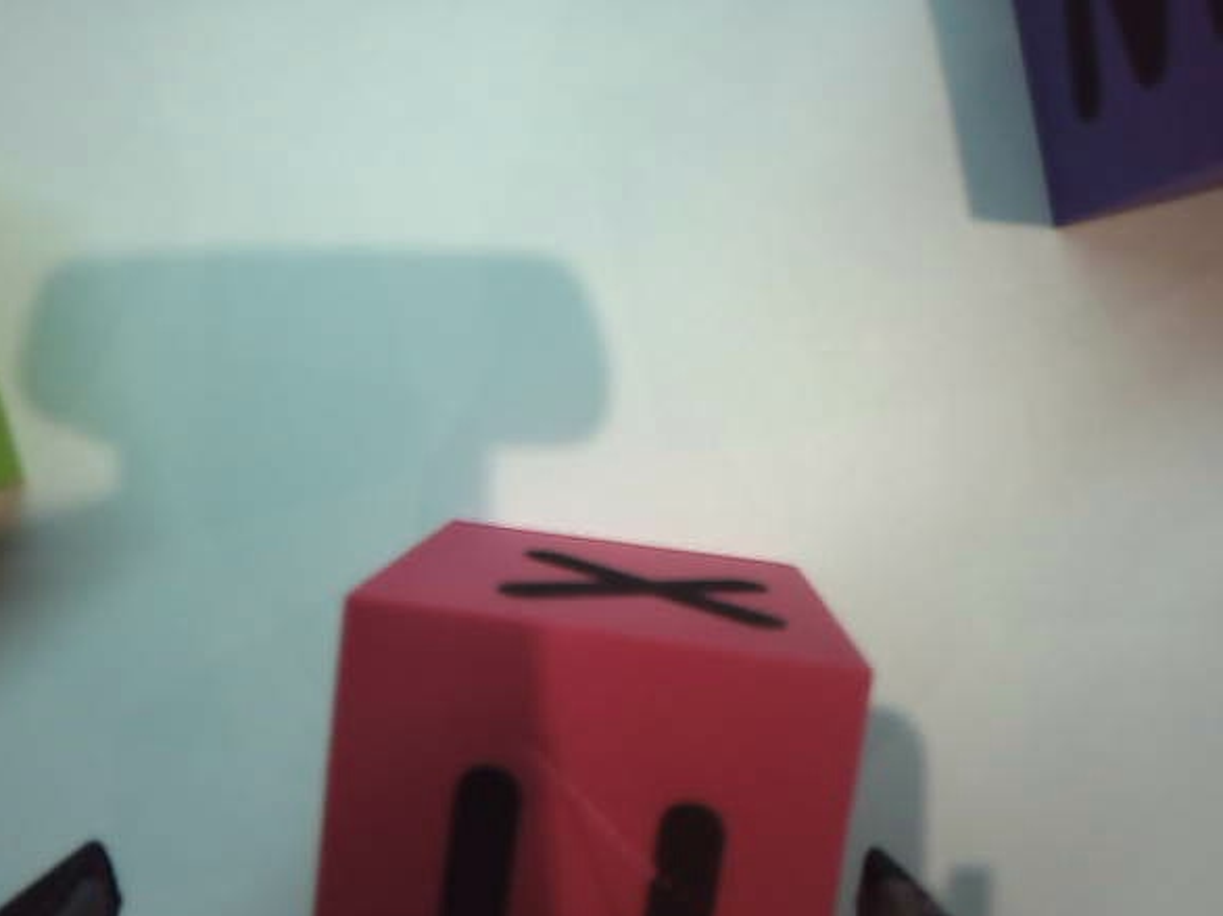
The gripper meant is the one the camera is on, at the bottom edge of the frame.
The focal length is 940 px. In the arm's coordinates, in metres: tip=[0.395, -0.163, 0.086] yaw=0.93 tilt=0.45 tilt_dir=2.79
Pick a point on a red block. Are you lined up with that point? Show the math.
Red block: at (585, 770)
Spot straight below the gripper: (480, 882)
Gap right in the picture ≈ 0.010 m
Gap up in the picture ≈ 0.012 m
Picture right, in the arm's axes = (cos(yaw), sin(yaw)) = (cos(0.93), sin(0.93)) = (0.598, 0.802)
Picture up, in the arm's axes = (-sin(yaw), cos(yaw)) = (-0.802, 0.598)
Move = gap right × picture right + gap up × picture up = 0.010 × (0.598, 0.802) + 0.012 × (-0.802, 0.598) = (-0.004, 0.015) m
Goal = tip + move = (0.395, -0.163) + (-0.004, 0.015) = (0.391, -0.148) m
Length of the move = √((-0.004)² + 0.015²) = 0.016 m
Lined up (within 0.02 m)? 0.016 < 0.02, so yes
